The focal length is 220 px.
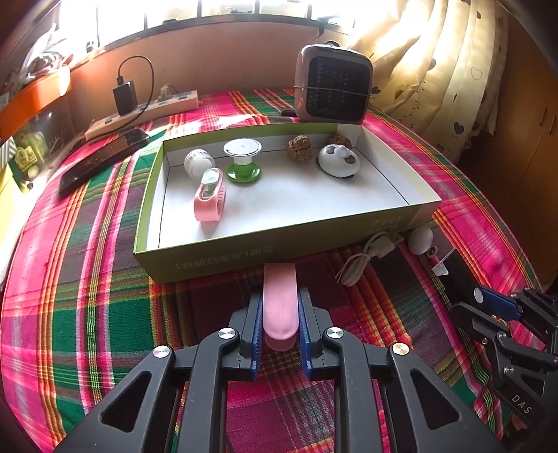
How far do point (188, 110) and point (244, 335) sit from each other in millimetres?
412

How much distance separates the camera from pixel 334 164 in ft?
0.67

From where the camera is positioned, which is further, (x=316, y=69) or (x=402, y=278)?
(x=316, y=69)

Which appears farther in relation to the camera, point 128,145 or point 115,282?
point 128,145

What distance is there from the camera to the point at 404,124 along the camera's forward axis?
573 mm

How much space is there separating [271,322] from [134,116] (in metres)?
0.43

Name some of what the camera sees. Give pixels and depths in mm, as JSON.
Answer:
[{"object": "pink bar", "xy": [280, 300], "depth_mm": 104}, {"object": "green box", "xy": [223, 260], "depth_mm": 123}]

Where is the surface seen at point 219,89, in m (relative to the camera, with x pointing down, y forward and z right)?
(-0.376, 0.438, -0.152)

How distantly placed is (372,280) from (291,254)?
0.06 metres

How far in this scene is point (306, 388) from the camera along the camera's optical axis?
0.318ft

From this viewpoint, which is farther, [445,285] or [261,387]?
[445,285]

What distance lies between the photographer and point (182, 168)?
0.673ft

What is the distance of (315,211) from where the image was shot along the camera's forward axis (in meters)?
0.18

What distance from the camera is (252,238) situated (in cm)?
11.5

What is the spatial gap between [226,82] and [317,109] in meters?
0.32

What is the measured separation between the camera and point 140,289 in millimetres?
124

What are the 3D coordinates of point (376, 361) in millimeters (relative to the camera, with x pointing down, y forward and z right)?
(46, 64, 36)

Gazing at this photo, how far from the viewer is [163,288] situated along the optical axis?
0.13m
